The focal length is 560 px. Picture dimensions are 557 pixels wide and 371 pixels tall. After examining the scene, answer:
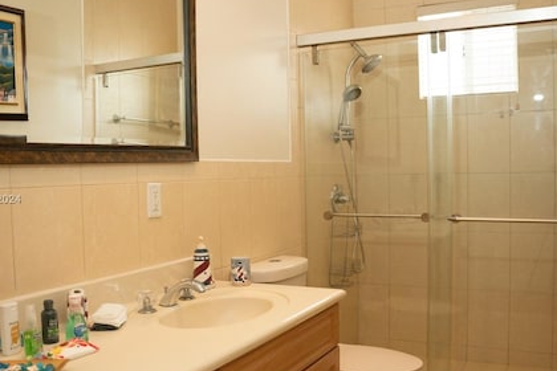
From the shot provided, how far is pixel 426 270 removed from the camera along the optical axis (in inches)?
118

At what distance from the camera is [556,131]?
2796mm

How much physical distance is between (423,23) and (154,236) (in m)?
1.73

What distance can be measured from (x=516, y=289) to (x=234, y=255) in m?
1.66

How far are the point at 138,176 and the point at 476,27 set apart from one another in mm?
1798

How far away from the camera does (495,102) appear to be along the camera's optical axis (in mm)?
2910

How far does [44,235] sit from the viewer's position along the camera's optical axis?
152 centimetres

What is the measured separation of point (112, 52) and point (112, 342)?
90 centimetres

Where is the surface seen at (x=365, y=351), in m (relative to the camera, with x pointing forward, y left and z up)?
(2.60, -0.41, -0.78)

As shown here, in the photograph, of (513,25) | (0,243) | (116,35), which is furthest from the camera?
(513,25)

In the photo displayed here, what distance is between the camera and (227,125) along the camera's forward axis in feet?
7.76

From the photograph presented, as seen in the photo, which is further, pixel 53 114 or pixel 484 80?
pixel 484 80

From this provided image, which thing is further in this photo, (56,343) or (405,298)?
(405,298)

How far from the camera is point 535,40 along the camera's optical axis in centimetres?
275

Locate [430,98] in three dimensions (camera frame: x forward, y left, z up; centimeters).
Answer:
(290, -79, 45)

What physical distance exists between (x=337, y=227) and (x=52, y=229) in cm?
184

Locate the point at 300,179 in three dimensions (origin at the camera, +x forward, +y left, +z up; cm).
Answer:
(300, -12, 3)

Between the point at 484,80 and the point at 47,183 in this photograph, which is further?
the point at 484,80

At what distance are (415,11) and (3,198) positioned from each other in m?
3.03

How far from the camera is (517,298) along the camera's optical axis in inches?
119

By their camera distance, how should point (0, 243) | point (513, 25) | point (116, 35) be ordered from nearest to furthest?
point (0, 243), point (116, 35), point (513, 25)

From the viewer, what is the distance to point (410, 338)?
3037 millimetres

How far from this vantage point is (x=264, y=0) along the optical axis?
265 centimetres
